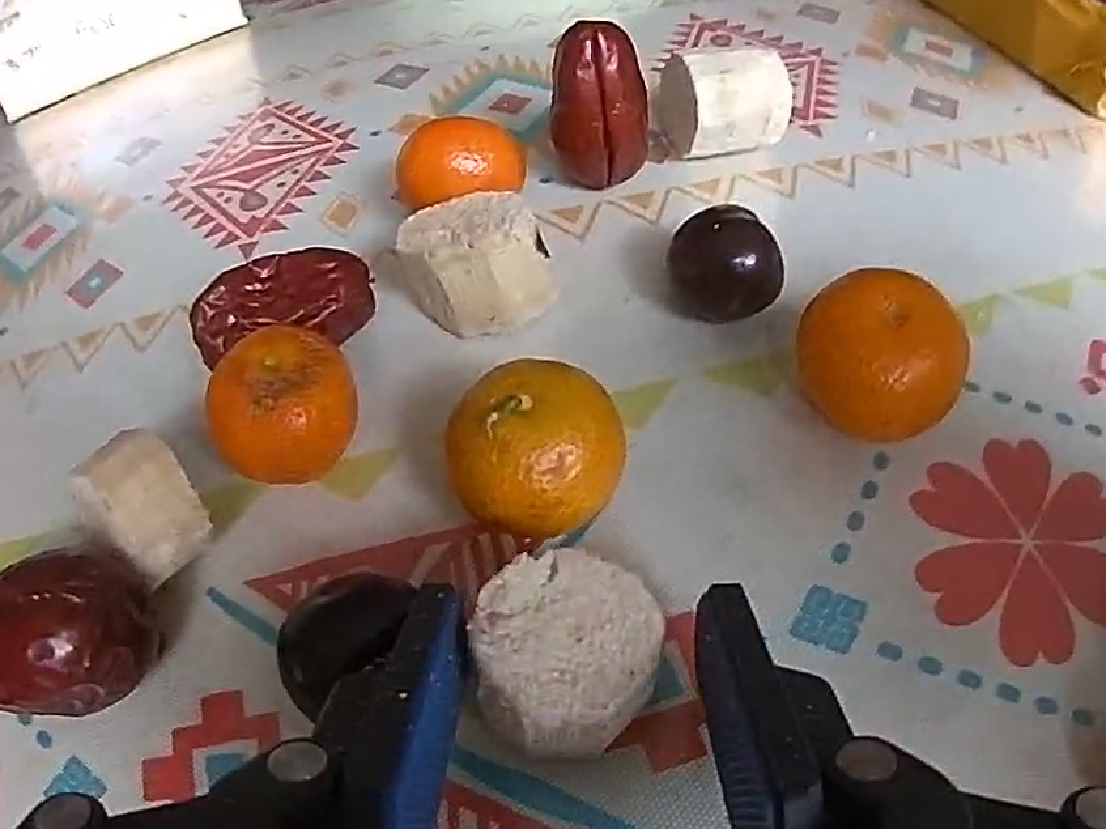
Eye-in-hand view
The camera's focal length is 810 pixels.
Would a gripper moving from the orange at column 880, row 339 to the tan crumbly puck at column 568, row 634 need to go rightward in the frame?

No

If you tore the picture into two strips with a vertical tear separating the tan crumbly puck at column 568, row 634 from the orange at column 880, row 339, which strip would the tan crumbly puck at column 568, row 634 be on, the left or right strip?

Left

